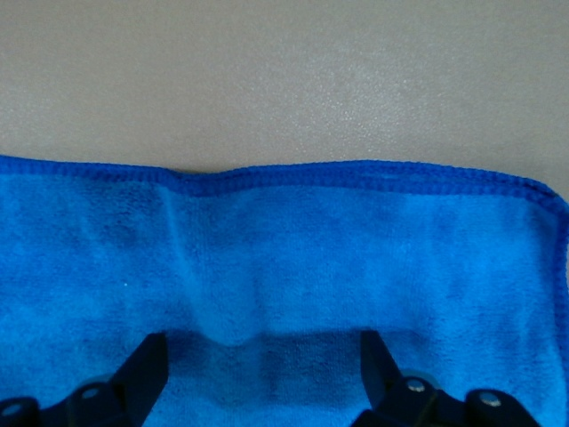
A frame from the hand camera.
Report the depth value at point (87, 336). 14.4cm
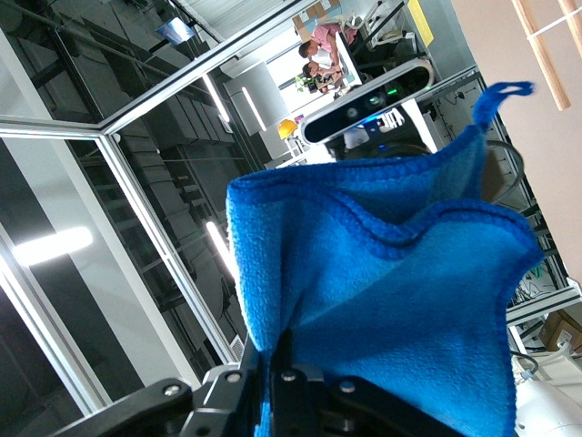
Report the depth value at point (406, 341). 14.5cm
